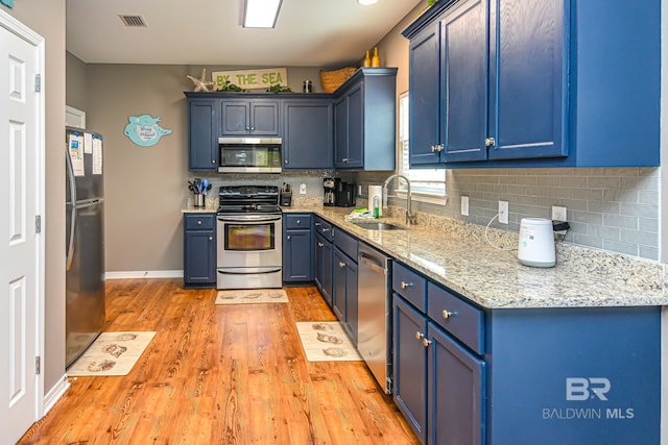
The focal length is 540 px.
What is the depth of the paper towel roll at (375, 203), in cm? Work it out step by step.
Edges: (375, 185), (375, 217)
Physical size ~ 28.2 cm
Size in the image = 217 - 185 = 32 px
Distance from the camera = focal length * physical size / size in the image = 540 * 28.2 / 32 = 475.9 cm
